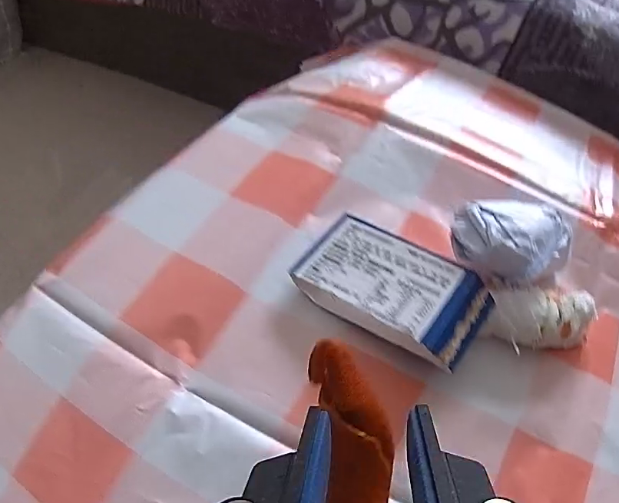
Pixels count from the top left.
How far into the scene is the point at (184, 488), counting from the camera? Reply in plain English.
I'd say 20.2 cm.
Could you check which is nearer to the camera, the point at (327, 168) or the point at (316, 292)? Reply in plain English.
The point at (316, 292) is nearer the lens.
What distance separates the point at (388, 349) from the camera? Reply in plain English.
Around 25.4 cm.
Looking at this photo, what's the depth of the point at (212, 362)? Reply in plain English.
Roughly 24.4 cm from the viewpoint.
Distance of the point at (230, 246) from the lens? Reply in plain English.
Looks like 29.1 cm.
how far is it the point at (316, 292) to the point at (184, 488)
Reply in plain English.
Straight line: 12.5 cm.
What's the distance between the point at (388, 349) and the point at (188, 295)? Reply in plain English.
Looks like 11.8 cm.
